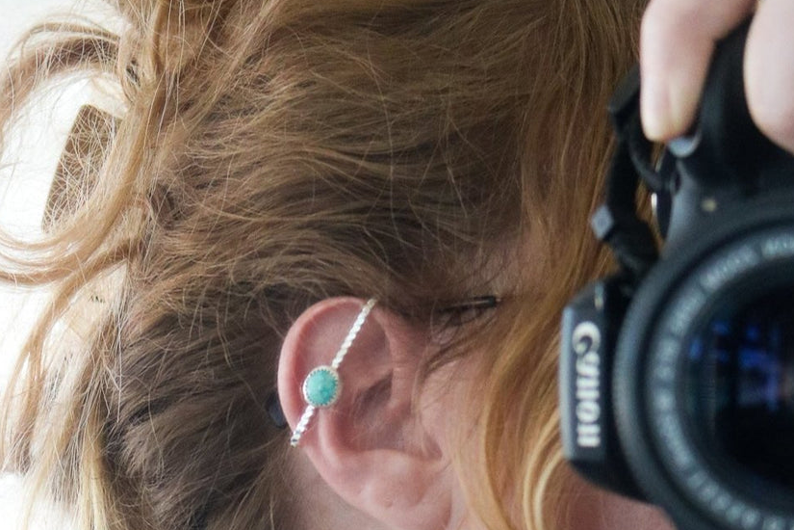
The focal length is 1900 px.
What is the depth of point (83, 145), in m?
0.527
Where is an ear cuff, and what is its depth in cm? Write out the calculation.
Pixel: (327, 377)
Opposite edges: (291, 444), (371, 298)
Span in the image = sqrt((371 - 291)^2 + (444 - 298)^2) = 166 px
Physical span: about 4.1 cm
Depth = focal length * physical span / span in the image = 1900 * 4.1 / 166 = 46.9 cm
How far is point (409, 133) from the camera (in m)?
0.473
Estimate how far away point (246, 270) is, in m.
0.480
